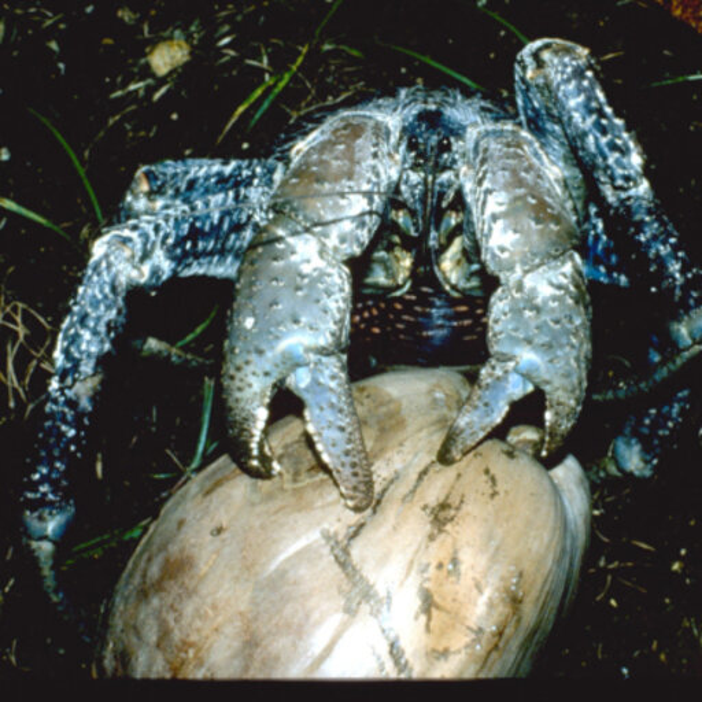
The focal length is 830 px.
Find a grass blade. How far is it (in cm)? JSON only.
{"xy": [74, 163], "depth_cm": 39.0}
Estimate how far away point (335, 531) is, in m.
0.27
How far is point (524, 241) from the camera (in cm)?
27.3
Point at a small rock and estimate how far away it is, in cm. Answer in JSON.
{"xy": [169, 56], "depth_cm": 40.5}
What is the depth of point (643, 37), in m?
0.39
